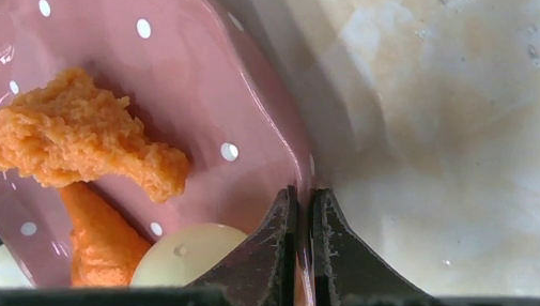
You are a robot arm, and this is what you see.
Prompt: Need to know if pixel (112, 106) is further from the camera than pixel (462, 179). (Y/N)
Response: Y

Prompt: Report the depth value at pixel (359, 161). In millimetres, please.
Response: 143

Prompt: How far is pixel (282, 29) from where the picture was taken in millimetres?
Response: 140

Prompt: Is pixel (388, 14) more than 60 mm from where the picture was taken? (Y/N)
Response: Y

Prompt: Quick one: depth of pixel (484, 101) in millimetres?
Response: 114

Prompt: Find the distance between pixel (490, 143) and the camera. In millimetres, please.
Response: 118

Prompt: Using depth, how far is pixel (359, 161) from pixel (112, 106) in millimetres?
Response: 88

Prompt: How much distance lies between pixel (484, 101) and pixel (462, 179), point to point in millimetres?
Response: 24

